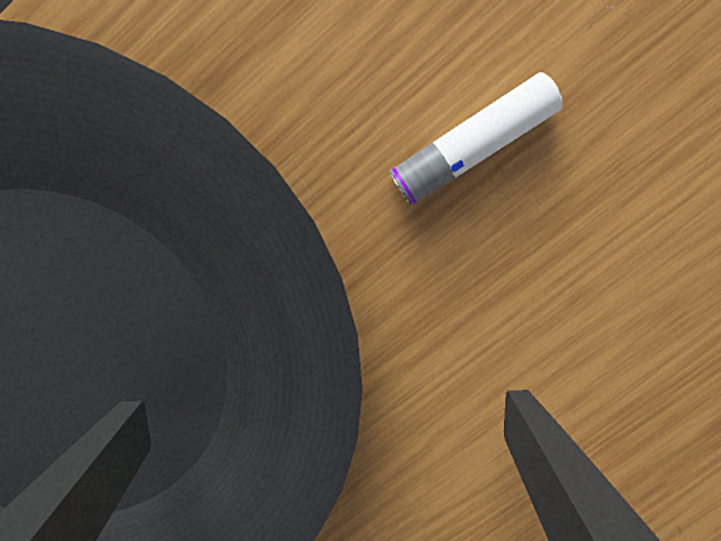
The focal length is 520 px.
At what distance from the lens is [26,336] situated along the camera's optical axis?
0.465ft

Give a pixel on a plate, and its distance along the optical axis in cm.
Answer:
(138, 302), 13.9 cm

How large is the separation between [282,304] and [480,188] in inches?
2.37

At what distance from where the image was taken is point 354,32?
0.414ft

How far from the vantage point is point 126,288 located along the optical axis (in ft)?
0.454

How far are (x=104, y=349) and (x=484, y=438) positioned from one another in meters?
0.112

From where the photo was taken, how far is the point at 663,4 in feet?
0.410

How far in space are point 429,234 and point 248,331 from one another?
55mm

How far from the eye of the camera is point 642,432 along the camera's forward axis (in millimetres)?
155

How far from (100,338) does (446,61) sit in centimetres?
11.7

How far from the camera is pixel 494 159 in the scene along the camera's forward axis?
0.134m

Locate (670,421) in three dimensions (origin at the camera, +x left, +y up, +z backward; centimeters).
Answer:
(-9.4, -4.6, -15.5)

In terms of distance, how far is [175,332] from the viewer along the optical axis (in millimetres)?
142

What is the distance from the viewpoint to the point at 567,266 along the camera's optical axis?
14.2 cm

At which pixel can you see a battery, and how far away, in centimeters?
(478, 137), 12.3 centimeters

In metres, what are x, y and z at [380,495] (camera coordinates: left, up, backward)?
(-0.006, -0.069, -0.160)
